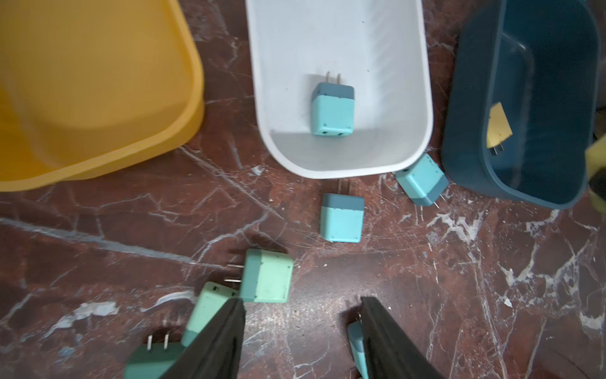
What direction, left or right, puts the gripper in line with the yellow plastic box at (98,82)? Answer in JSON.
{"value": "left"}
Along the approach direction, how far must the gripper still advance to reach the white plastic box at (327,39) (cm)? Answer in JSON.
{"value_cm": 22.9}
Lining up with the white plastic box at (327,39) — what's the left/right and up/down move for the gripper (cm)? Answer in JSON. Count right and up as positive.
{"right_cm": 3.0, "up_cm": 12.0}
